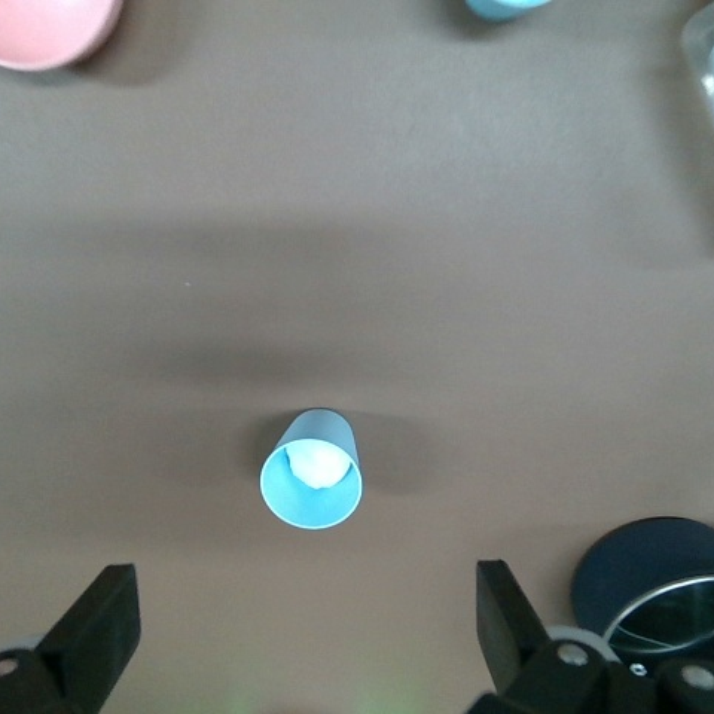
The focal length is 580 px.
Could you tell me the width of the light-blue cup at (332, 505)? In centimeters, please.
8.1 cm
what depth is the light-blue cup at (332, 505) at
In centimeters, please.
46.3 cm
